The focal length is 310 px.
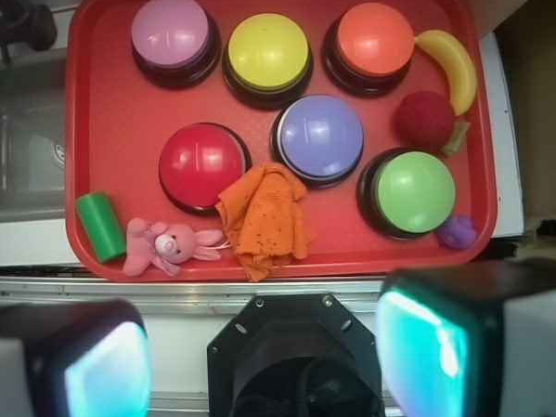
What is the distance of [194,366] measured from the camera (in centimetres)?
28.4

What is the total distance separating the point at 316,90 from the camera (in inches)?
11.84

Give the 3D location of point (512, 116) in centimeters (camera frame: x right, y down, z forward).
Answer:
(25.2, -9.8, 31.6)

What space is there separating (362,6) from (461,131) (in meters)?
0.146

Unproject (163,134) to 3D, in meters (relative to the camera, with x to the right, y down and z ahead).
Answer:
(-0.111, -0.072, 0.292)

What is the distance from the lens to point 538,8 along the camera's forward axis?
0.910 feet

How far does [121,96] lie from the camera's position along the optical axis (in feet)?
0.958

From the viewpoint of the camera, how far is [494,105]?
0.315m

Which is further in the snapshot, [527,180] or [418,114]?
[527,180]

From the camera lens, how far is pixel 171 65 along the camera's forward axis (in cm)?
27.2

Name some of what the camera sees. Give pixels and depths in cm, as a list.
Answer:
- red button (199, 165): 26.3 cm
- strawberry (424, 119): 26.4 cm

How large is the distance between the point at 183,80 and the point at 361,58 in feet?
0.546

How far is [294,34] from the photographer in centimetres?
26.6

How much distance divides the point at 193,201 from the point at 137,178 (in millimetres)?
66

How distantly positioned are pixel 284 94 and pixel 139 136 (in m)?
0.145

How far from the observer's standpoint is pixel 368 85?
28.6 centimetres
